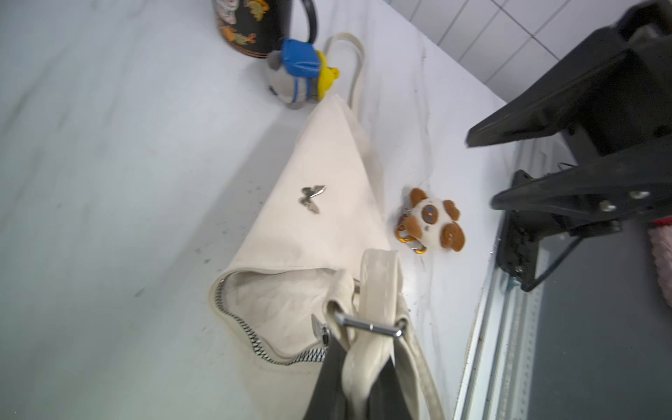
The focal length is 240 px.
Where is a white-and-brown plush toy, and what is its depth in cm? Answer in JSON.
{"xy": [430, 225], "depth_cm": 31.1}
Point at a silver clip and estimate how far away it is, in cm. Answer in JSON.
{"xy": [346, 321], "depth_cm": 7.8}
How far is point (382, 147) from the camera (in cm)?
36.2
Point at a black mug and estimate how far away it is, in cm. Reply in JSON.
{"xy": [253, 22], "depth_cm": 29.4}
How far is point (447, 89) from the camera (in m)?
0.46
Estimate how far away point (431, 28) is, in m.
0.52
